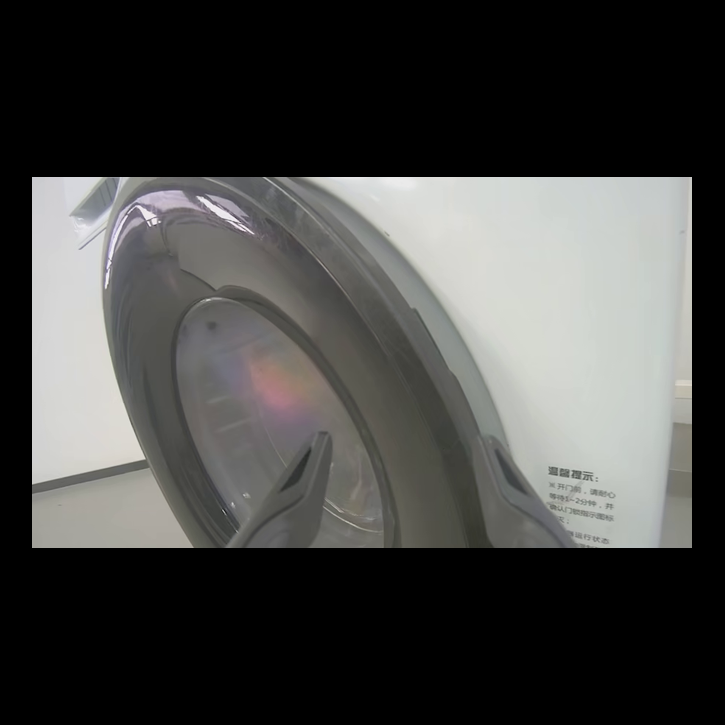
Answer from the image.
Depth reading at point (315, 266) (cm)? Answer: 17
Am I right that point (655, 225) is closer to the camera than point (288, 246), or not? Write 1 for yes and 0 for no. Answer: 1
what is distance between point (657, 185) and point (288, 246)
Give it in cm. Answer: 14
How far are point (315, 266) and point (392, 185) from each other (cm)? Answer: 6
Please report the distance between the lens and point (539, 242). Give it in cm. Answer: 15
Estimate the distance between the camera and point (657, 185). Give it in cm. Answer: 12
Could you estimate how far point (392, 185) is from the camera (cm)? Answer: 18
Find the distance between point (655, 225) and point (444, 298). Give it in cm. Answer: 9
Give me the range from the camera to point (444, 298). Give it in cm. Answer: 18
